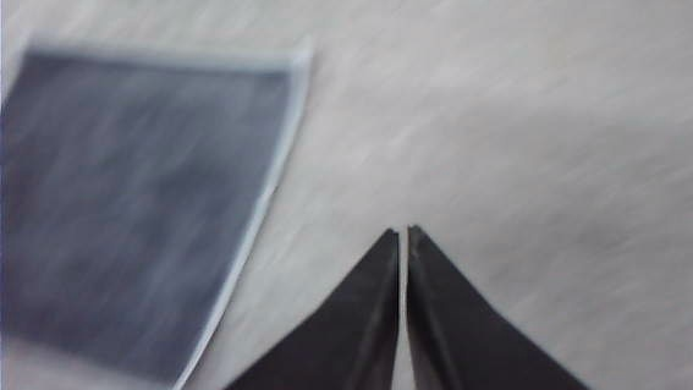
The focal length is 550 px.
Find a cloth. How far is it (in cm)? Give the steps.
Pixel: (136, 191)
Endpoints: (67, 354), (171, 57)
Size in the image = √((171 − 67)² + (354 − 57)²) = 315 px
Physical size ≈ 21.4 cm
Depth = focal length × physical size / size in the image = 550 × 21.4 / 315 = 37.4 cm
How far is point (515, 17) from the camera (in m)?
0.394
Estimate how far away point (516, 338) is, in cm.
7.9
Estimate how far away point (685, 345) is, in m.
0.277
